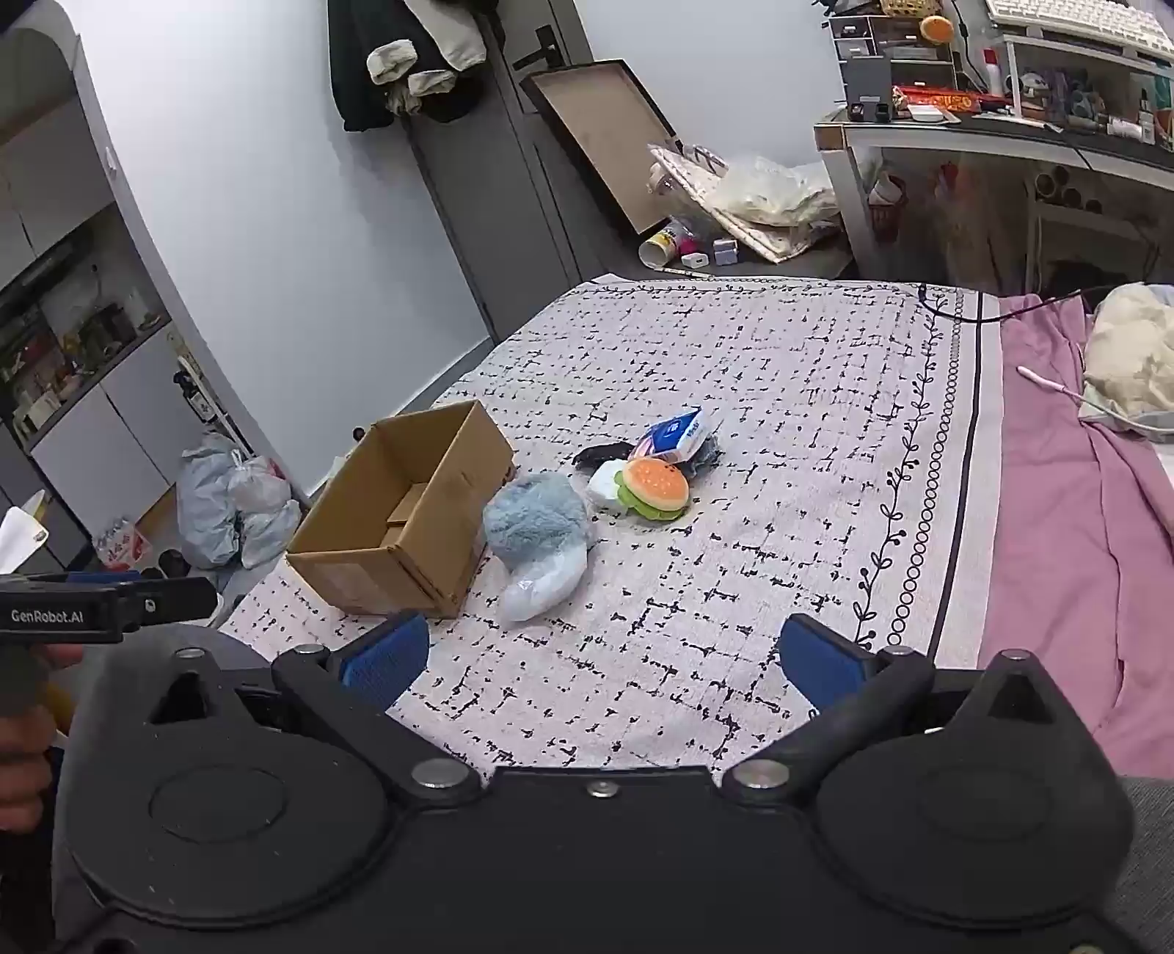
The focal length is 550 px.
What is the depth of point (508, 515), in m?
0.427
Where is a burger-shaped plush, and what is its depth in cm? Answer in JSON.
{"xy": [654, 488], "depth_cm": 43.6}
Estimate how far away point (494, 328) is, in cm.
197.0
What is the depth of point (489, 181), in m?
1.496
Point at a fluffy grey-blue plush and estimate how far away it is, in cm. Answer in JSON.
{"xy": [536, 514], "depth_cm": 42.4}
